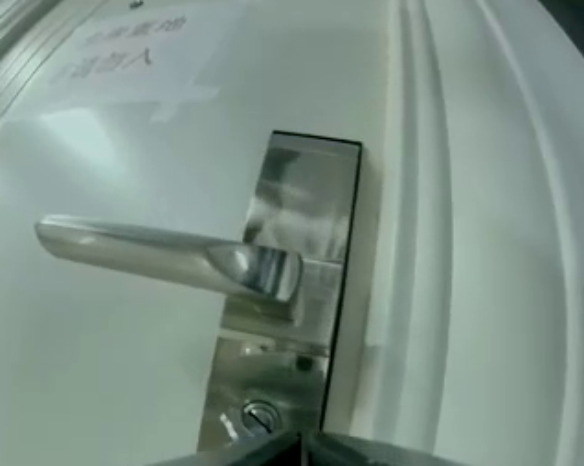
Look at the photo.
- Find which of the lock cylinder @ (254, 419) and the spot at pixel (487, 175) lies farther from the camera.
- The spot at pixel (487, 175)
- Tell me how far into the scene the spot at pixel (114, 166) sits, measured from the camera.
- 22.5 cm
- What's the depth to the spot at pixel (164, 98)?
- 26.0 cm
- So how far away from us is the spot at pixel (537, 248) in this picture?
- 12.1 cm
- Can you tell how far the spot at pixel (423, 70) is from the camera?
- 21.2 cm
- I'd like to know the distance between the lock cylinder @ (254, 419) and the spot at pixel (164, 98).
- 28.8 cm
